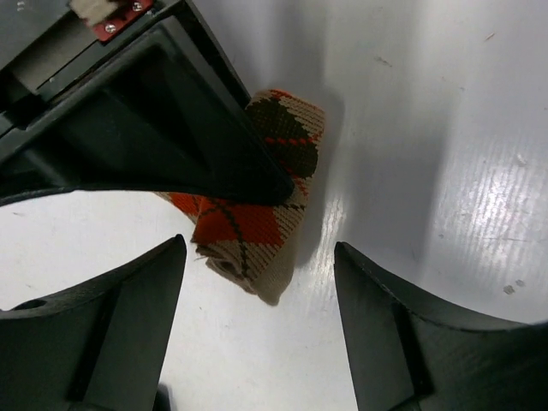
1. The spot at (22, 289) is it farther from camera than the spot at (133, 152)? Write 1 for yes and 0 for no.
1
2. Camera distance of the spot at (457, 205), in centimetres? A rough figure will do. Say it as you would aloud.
fifteen centimetres
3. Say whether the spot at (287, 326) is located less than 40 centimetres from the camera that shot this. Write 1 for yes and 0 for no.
1
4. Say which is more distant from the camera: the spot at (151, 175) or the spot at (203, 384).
the spot at (203, 384)
